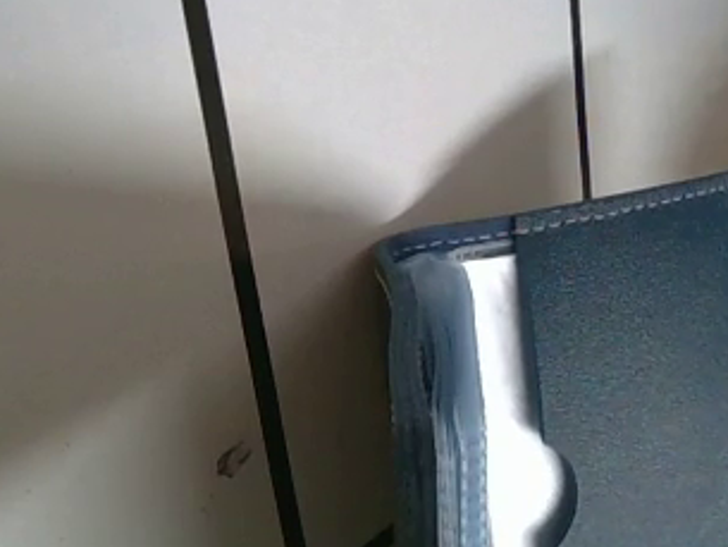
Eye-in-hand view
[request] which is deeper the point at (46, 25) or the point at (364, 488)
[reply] the point at (364, 488)
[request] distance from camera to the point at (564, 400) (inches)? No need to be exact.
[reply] 6 in
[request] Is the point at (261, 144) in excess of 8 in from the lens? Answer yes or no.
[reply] no
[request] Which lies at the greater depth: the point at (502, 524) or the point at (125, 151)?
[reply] the point at (502, 524)
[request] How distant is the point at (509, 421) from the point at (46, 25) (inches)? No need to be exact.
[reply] 4 in
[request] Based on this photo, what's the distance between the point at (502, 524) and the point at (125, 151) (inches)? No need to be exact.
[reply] 4 in
